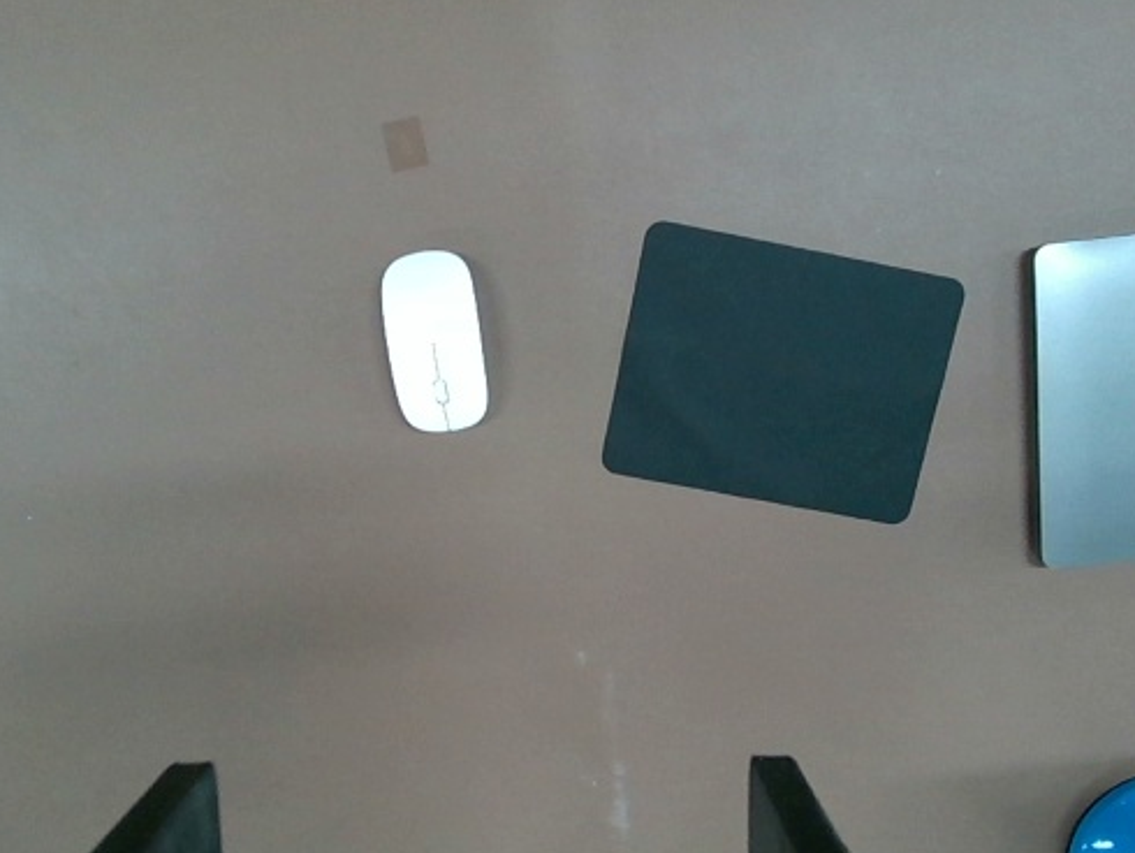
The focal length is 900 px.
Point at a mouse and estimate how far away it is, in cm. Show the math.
Position in the image: (438, 344)
Edges: (420, 251), (447, 432)
Apparent span = √((447 − 420)² + (432 − 251)²) = 183 px
Actual span ≈ 11.5 cm
Distance = focal length × actual span / apparent span = 900 × 11.5 / 183 = 56.6 cm
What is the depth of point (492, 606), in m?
0.603
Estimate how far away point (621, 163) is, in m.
0.559
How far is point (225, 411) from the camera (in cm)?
58.3
